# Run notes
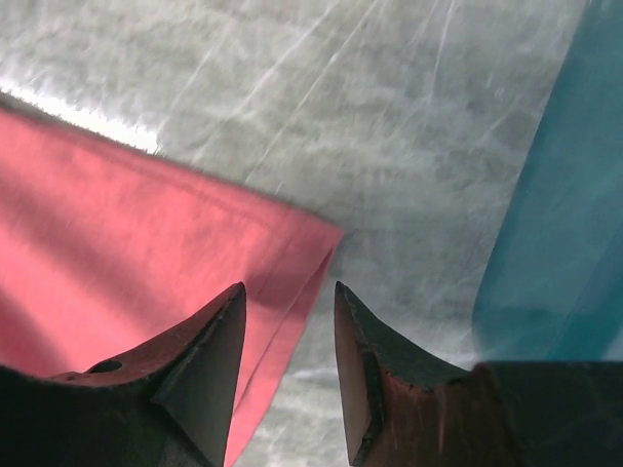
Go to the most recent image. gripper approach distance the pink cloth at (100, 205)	1.9 centimetres
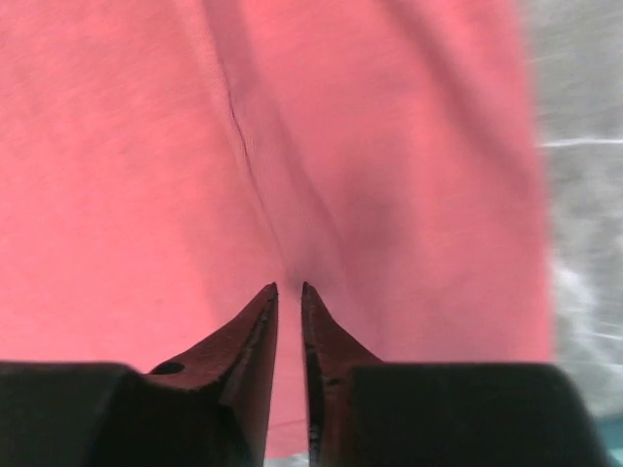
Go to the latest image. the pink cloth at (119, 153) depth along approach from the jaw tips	3.5 centimetres
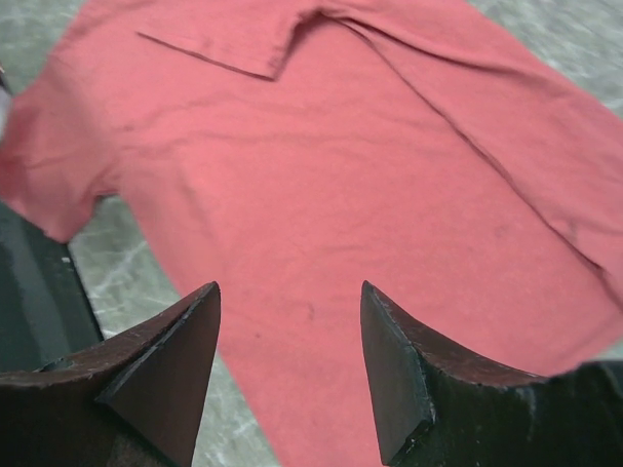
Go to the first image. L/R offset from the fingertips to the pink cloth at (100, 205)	left 6.6 centimetres
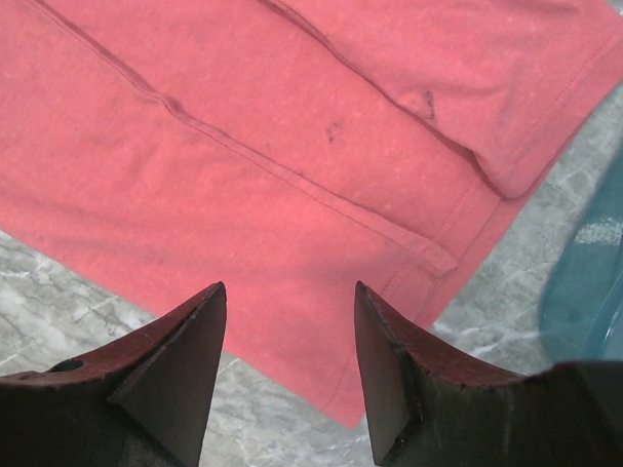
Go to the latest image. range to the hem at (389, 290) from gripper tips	10.9 centimetres
